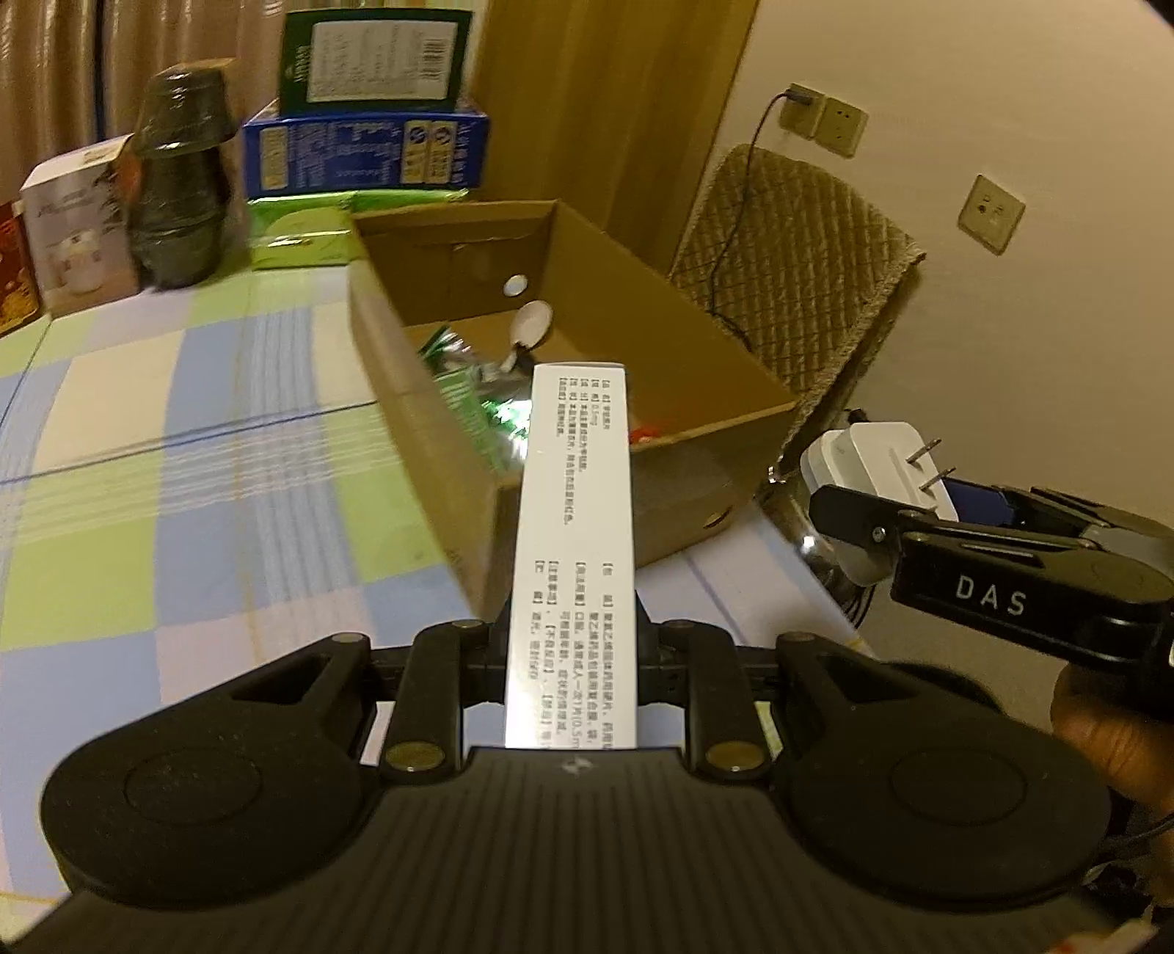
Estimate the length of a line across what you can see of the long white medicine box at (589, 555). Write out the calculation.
Actual span ≈ 2.4 cm
Opposite edges: (515, 555), (634, 556)
Apparent span = √((634 - 515)² + (556 - 555)²) = 119 px
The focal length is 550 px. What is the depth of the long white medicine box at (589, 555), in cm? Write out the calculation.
Depth = focal length · actual span / apparent span = 550 · 2.4 / 119 = 11.1 cm
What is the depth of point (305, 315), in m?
0.494
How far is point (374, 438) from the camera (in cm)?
40.4
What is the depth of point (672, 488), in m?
0.303
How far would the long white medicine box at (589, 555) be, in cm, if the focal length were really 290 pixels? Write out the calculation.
Depth = focal length · actual span / apparent span = 290 · 2.4 / 119 = 5.8 cm
